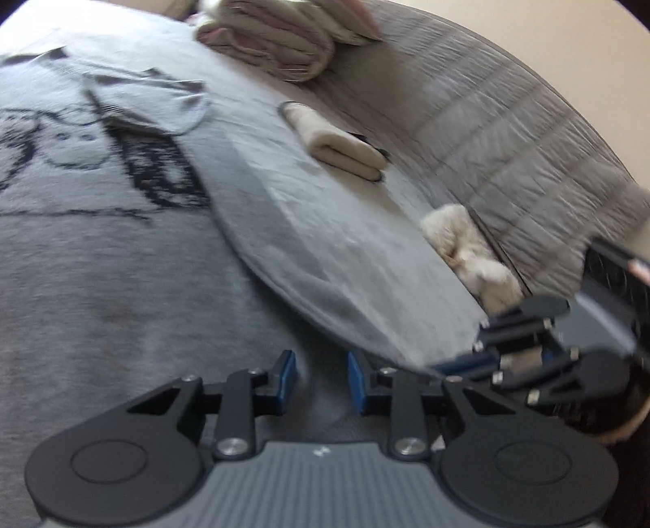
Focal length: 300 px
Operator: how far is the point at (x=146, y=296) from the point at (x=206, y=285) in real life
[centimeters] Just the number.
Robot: 3.7
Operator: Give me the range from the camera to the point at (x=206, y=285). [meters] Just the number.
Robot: 0.160
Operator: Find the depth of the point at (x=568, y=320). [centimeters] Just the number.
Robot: 17.1
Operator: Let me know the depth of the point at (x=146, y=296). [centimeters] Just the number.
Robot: 13.0
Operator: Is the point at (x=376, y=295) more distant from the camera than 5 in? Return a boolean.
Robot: True
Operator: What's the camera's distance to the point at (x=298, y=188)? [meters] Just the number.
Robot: 0.334
